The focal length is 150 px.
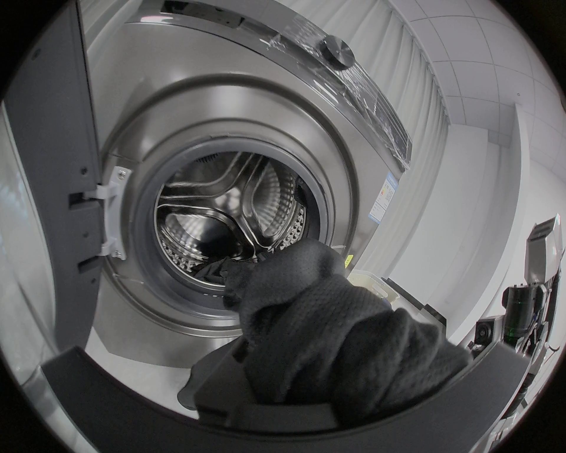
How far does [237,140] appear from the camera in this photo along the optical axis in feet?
0.532

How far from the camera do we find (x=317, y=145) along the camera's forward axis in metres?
0.209

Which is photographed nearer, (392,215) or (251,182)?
(251,182)

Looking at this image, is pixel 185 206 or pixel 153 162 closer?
pixel 153 162

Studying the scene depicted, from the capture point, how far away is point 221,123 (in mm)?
153

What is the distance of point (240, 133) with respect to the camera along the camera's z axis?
162 mm

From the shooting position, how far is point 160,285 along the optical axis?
0.645ft

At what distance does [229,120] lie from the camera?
0.155 m

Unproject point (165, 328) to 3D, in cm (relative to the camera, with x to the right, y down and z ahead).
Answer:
(-23.5, 20.5, 22.2)

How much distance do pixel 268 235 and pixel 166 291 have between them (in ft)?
1.401

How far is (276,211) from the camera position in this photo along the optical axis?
22.78 inches

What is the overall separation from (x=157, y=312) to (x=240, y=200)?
0.369 metres

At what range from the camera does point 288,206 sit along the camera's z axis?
58.6 centimetres

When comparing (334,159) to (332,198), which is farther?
(332,198)

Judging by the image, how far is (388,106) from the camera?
21.6 centimetres

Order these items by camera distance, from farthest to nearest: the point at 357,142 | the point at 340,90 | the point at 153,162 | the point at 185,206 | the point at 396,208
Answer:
the point at 396,208
the point at 185,206
the point at 357,142
the point at 340,90
the point at 153,162

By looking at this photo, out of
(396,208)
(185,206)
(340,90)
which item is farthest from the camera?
(396,208)

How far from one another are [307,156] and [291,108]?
0.231 ft

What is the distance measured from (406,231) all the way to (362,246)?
1945mm

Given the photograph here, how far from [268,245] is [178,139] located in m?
0.506

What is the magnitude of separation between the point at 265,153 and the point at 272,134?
0.095 feet

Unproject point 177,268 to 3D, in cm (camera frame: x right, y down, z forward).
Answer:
(-21.4, 8.6, 26.6)

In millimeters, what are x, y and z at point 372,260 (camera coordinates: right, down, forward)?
(988, 376, 1533)
